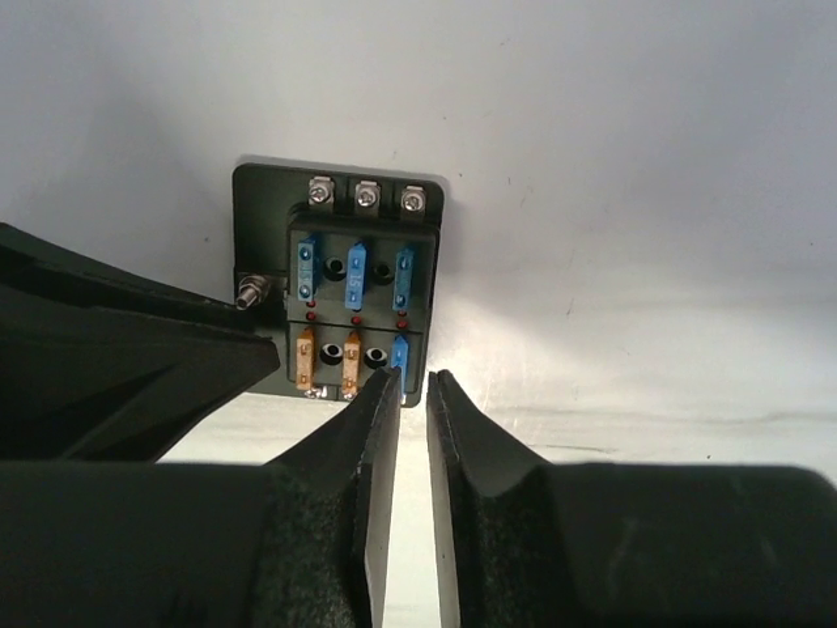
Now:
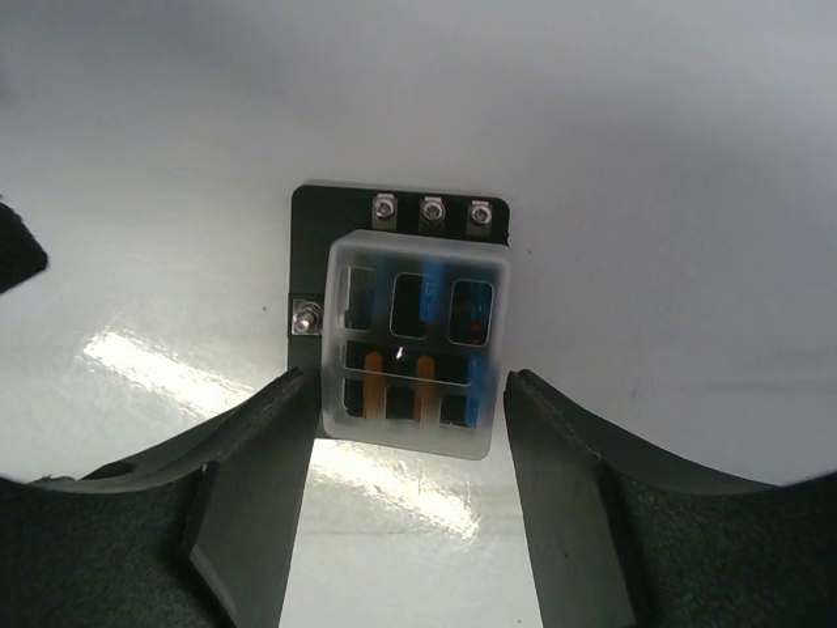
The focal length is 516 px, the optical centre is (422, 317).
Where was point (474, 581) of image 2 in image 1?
[417, 471]
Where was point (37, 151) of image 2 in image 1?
out of view
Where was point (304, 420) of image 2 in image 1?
on the gripper
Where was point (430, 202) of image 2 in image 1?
moved
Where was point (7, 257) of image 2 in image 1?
moved
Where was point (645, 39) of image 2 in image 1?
out of view
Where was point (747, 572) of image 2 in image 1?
on the gripper
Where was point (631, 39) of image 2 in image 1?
out of view
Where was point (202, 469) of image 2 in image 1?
on the gripper
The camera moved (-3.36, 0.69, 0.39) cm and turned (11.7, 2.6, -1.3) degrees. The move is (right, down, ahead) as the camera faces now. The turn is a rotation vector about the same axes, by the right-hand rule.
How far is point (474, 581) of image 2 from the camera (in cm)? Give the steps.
Match in image 1: (417, 471)
Lens distortion: small
Corrected for the turn = (417, 471) rotated by (-11.7, -2.6, 1.3) degrees = (387, 595)
Disparity in x = 387 - 474 = -87 px
Pixels from centre = 387 - 422 = -35 px
Depth = (focal length * move right - pixels from centre * move ahead) / disparity = (516 * (-3.36) - (-35) * 0.39) / (-87) = (-1733.76 - (-13.65)) / (-87) = -1720.11 / (-87) = 19.8 cm
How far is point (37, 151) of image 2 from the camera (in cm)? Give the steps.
Match in image 1: out of view, so can't triangulate
Estimated depth ≈ 16.8 cm
